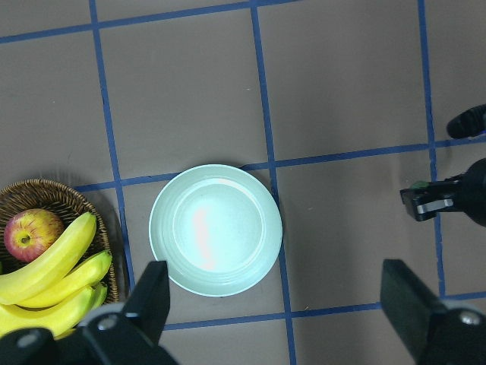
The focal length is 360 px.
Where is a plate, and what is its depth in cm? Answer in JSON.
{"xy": [215, 222], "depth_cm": 53.7}
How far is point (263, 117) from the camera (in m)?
0.53
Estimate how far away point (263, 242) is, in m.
0.53
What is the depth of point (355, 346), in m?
0.56
